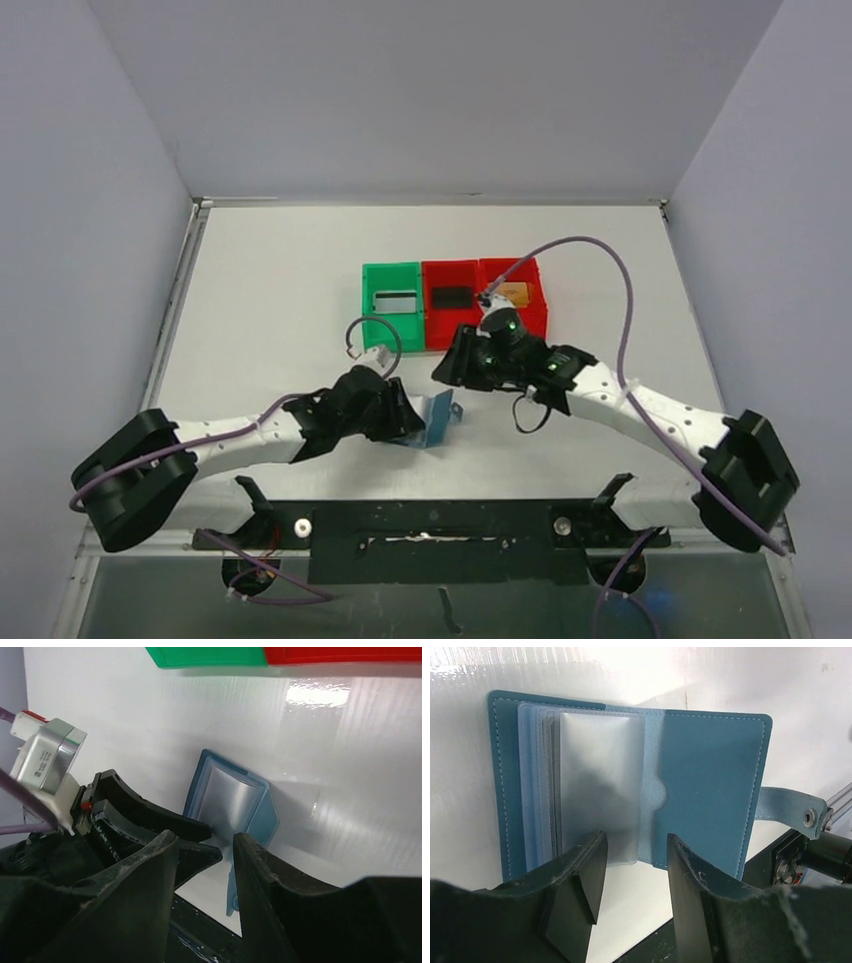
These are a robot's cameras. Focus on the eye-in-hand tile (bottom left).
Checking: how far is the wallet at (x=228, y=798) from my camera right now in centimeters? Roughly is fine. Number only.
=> 27
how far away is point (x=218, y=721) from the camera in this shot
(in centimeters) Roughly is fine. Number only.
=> 26
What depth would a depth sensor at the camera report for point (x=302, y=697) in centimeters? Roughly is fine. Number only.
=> 21
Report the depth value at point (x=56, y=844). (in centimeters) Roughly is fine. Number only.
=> 19
